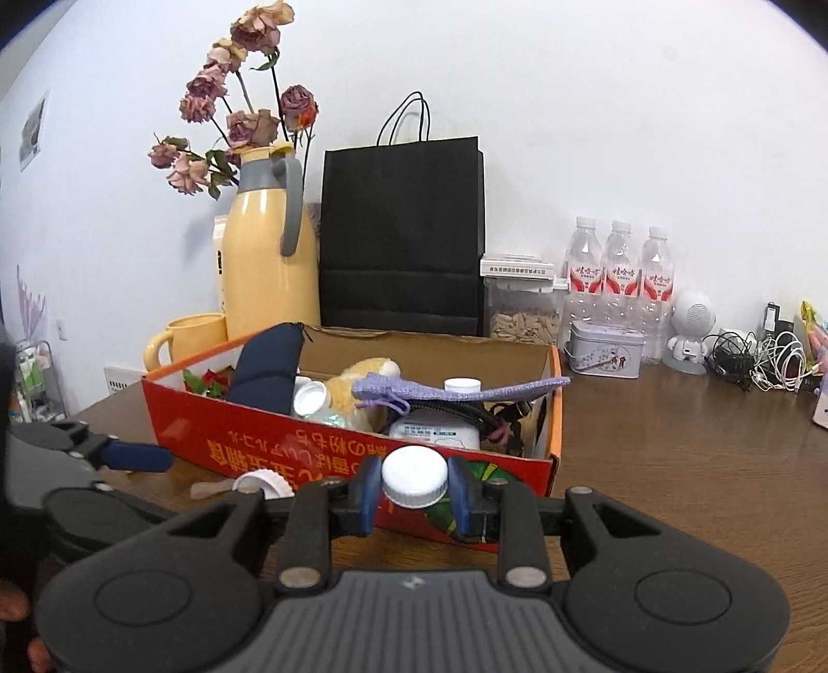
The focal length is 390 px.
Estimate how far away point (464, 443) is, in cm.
24.8
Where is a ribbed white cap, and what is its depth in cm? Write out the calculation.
Position in the image: (414, 476)
Endpoints: (415, 445), (415, 509)
Apparent size = 509 - 445 = 64 px
Real size ≈ 2.3 cm
Depth = focal length × real size / apparent size = 390 × 2.3 / 64 = 14.0 cm
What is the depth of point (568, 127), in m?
0.510
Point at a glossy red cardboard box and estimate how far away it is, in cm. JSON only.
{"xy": [290, 439], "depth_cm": 22.4}
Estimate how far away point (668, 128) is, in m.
0.454
